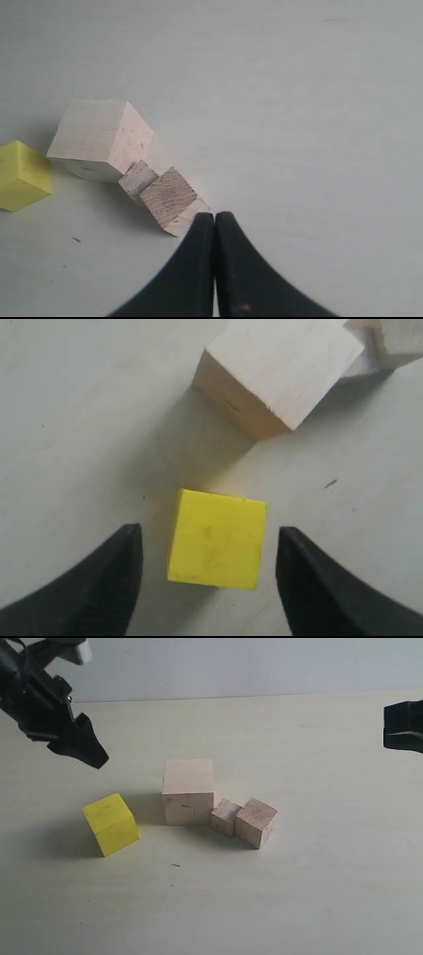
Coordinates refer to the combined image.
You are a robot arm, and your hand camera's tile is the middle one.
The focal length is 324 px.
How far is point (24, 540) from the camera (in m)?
0.25
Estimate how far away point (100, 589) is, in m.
0.08
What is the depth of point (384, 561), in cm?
29.8
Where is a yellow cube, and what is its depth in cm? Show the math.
Position in the image: (218, 539)
Opposite edges: (211, 585), (223, 495)
Size in pixels = √((223 - 211)² + (585 - 495)²) = 91 px
Physical size ≈ 5.8 cm
Depth = focal length · physical size / size in pixels = 324 · 5.8 / 91 = 20.7 cm
